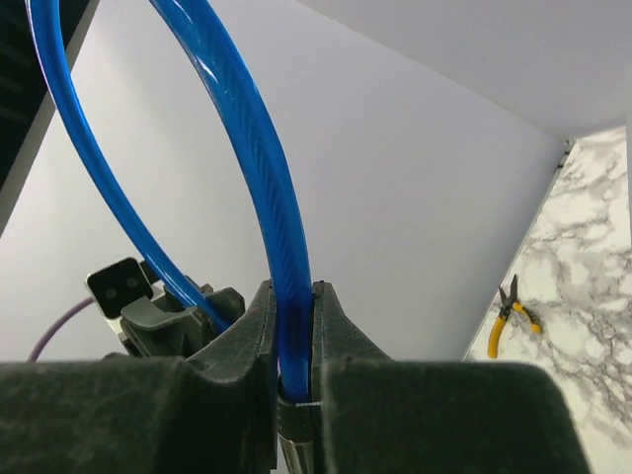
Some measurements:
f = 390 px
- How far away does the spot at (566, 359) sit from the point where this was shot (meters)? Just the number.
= 0.549
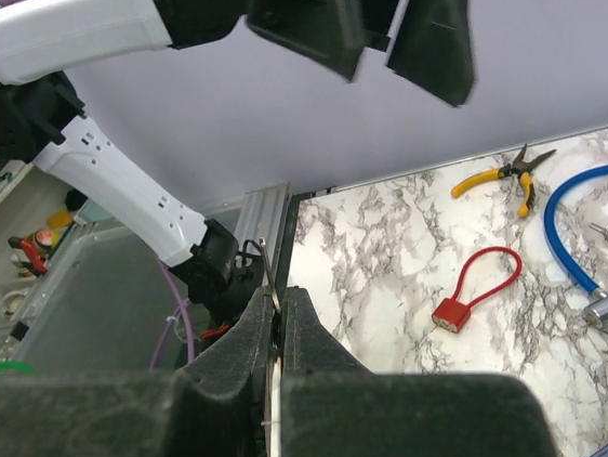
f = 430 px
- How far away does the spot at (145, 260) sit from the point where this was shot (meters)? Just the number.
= 0.822
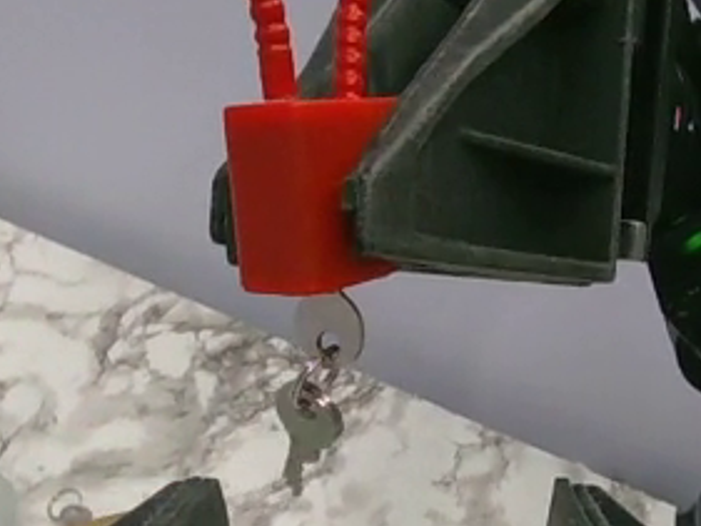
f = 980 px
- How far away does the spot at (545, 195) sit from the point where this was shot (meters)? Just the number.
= 0.206
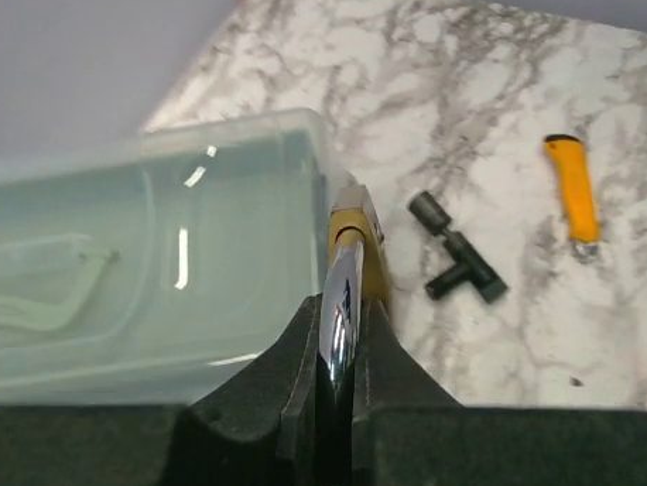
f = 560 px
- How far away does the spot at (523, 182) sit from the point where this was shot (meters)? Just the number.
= 0.571
